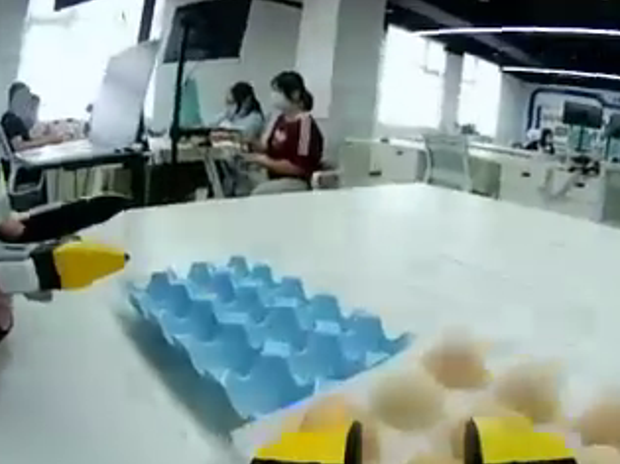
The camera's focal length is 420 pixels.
Which is closer to the camera if you compare the spot at pixel (432, 229) and the spot at pixel (540, 166)?

The spot at pixel (432, 229).

What distance separates the spot at pixel (351, 284) from the camera, in mm? No need to be exact. Say it as you would aloud.

Four hundred eighty-two millimetres.

farther from camera: the spot at pixel (605, 91) or the spot at pixel (130, 388)?

The spot at pixel (605, 91).

the camera and the spot at pixel (538, 118) more than 10000 millimetres apart?

No.

Say the depth of the spot at pixel (359, 264). Report lengths in mm. No need to be exact. Say it as you would aloud.

Five hundred fifty-two millimetres.

